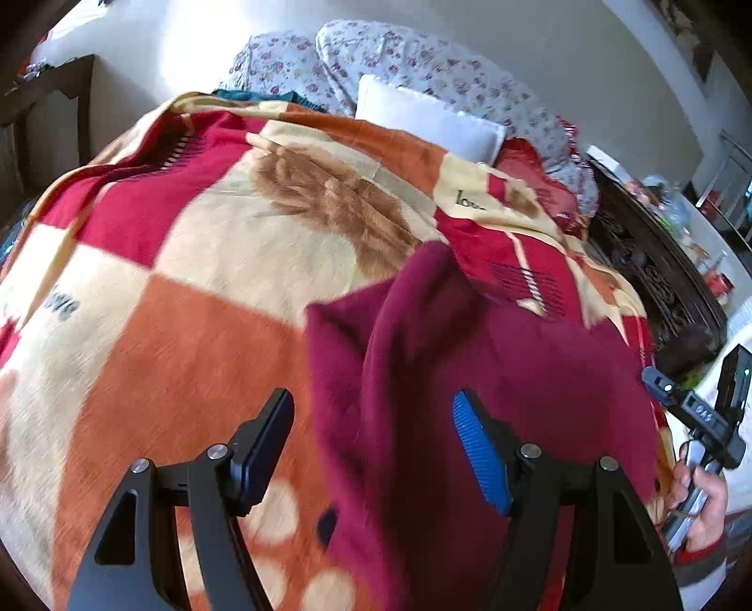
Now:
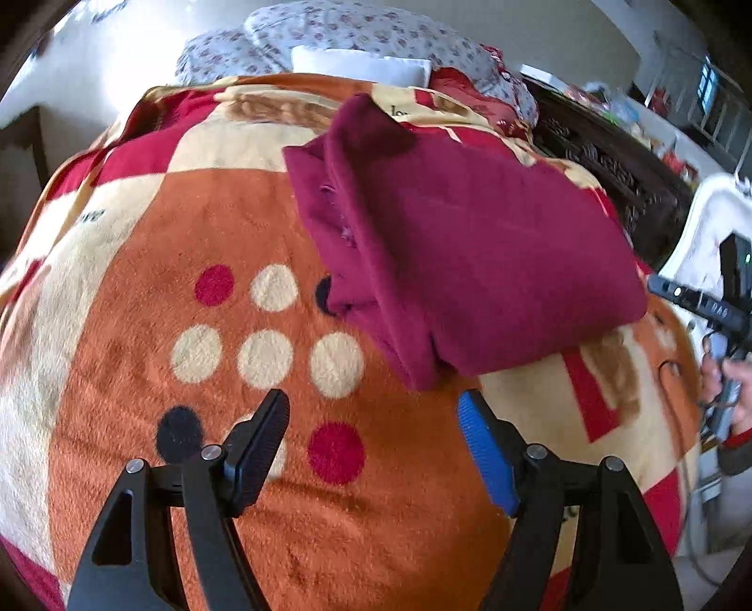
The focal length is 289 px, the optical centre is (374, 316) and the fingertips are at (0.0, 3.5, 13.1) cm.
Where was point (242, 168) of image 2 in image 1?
[248, 308]
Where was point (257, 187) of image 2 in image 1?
[265, 349]
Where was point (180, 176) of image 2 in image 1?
[169, 287]
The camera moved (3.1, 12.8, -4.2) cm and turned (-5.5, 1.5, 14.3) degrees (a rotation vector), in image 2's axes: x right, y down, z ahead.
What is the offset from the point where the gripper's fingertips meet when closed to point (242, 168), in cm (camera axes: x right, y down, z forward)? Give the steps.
In image 1: (248, 308)
Lens distortion: too large to triangulate
Estimated depth ≈ 21.1 cm
Right of the camera ≈ -11.6 cm
Down from the camera ≈ -12.9 cm
Offset = (right, down, depth) - fingertips = (-11.6, -12.9, 21.1) - (0.0, 3.5, 13.1) = (-11.6, -16.4, 8.0) cm
Between the fingers? no
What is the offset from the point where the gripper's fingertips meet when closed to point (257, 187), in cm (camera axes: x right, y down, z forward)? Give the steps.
In image 1: (265, 349)
Lens distortion: too large to triangulate
Estimated depth ≈ 21.0 cm
Right of the camera ≈ -9.7 cm
Down from the camera ≈ -10.8 cm
Offset = (right, down, depth) - fingertips = (-9.7, -10.8, 21.0) - (0.0, 3.5, 13.1) = (-9.7, -14.3, 7.9) cm
Between the fingers? no
